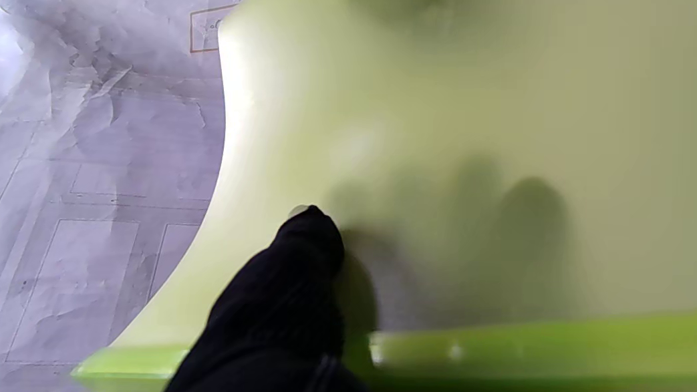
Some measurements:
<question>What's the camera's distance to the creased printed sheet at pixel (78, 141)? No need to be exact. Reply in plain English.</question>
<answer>About 27 inches from the camera.</answer>
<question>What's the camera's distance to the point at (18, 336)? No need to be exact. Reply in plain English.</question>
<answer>About 21 inches from the camera.</answer>
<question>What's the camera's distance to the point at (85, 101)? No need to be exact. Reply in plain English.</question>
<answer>About 29 inches from the camera.</answer>
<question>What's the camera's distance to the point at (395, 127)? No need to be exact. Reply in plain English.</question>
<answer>About 5 inches from the camera.</answer>
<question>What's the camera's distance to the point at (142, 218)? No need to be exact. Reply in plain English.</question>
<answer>About 25 inches from the camera.</answer>
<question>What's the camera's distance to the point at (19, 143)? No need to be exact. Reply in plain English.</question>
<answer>About 26 inches from the camera.</answer>
